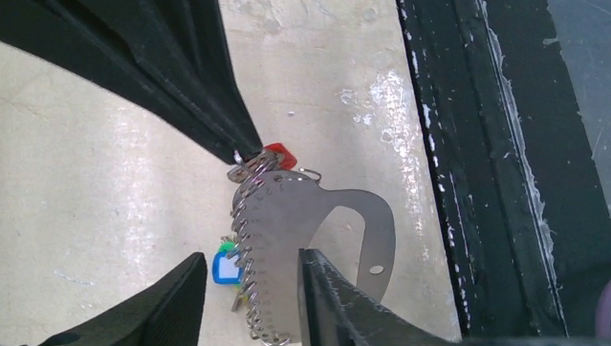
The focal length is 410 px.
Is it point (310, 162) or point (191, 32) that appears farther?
point (310, 162)

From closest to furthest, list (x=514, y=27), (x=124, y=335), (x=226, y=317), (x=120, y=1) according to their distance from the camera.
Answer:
(x=124, y=335) → (x=120, y=1) → (x=226, y=317) → (x=514, y=27)

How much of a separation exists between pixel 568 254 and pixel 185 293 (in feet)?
0.92

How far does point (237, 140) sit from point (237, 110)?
13mm

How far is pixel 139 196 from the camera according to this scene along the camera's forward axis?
305mm

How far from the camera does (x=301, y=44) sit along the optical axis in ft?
1.12

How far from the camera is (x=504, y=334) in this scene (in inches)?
10.87

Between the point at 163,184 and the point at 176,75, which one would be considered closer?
the point at 176,75

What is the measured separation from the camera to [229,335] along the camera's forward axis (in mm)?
278

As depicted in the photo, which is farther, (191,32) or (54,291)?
(54,291)

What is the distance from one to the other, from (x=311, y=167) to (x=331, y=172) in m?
0.01

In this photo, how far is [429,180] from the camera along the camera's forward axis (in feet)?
1.01

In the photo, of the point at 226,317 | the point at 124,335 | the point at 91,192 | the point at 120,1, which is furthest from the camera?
the point at 91,192

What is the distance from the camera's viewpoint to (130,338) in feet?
0.23

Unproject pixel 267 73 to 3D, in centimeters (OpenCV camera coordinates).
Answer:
(-3.2, -8.0, 33.4)

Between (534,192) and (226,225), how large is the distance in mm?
222

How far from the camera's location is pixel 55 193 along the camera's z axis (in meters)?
0.30

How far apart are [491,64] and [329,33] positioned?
12.9 cm

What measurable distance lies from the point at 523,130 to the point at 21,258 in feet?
1.27

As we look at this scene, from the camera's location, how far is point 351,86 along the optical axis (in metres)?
0.33

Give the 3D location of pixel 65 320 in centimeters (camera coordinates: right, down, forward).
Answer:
(-17.3, 10.6, 27.9)

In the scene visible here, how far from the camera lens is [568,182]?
0.30 meters

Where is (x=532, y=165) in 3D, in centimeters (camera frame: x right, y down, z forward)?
(16.2, -0.5, 30.5)
